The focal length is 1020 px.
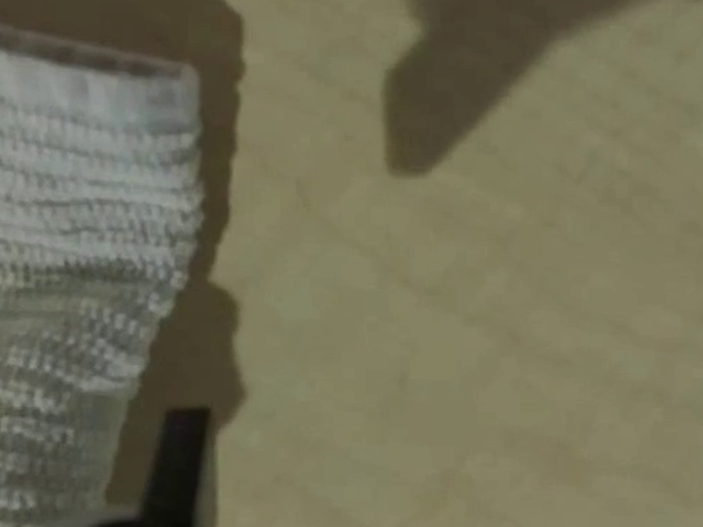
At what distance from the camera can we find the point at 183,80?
19.1 cm

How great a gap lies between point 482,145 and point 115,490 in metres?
0.11

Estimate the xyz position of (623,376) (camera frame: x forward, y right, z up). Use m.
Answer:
(0.228, 0.060, -0.026)

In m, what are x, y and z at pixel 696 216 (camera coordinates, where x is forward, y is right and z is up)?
(0.214, 0.071, 0.009)

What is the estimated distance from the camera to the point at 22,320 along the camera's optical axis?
0.652 feet

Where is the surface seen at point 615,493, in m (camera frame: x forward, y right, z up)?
(0.240, 0.062, -0.055)

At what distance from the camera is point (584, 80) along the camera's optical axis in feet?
0.66

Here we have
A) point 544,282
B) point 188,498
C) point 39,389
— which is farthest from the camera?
point 544,282

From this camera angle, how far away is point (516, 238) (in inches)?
8.42

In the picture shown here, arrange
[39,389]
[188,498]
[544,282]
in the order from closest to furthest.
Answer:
[188,498]
[39,389]
[544,282]

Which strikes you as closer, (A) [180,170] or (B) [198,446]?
(B) [198,446]

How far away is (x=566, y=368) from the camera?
227mm

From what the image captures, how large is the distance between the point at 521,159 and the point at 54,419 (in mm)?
105

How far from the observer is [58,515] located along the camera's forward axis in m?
0.19

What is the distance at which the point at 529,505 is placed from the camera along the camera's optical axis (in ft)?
0.79

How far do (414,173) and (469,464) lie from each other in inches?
2.84

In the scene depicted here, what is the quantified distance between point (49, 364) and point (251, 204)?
0.169ft

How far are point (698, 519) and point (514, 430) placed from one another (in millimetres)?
53

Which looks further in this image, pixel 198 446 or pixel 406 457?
pixel 406 457

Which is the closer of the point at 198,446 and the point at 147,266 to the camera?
the point at 198,446

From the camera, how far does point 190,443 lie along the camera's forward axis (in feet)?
0.46

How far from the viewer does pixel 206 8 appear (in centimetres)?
19.2

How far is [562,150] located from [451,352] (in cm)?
4.9
